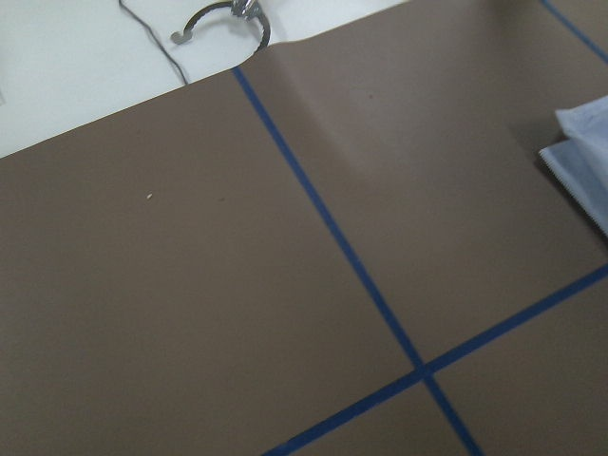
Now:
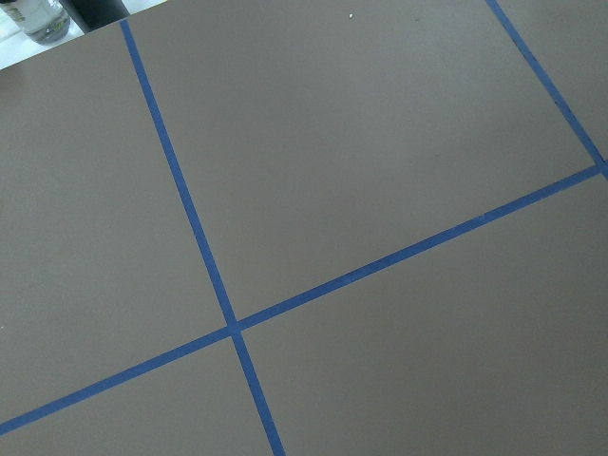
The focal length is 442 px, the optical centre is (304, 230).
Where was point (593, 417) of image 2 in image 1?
out of view
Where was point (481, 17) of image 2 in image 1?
[292, 195]
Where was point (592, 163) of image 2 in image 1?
[408, 373]
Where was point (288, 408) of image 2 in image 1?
out of view
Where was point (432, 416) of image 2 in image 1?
out of view
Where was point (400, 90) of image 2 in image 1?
[196, 285]
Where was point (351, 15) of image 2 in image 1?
[149, 196]
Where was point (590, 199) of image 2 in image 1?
[406, 422]
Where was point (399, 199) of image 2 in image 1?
[181, 432]
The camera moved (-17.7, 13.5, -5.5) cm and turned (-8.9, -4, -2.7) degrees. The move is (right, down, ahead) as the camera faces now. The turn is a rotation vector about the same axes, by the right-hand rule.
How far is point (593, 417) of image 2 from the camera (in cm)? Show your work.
Match in image 1: out of view, so can't triangulate
Depth ≈ 38.0 cm
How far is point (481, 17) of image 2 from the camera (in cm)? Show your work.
Match in image 1: (292, 195)
Lens distortion: small
With the camera's turn undone = (292, 195) rotated by (8.9, 4, 2.7) degrees = (326, 125)
Parallax in x = 326 - 481 = -155 px
Pixels from centre = 326 - 304 = 22 px
Depth = (focal length × move right - pixels from centre × move ahead) / parallax = (442 × (-17.7) - 22 × (-5.5)) / (-155) = (-7823.4 - (-121)) / (-155) = -7702.4 / (-155) = 49.7 cm
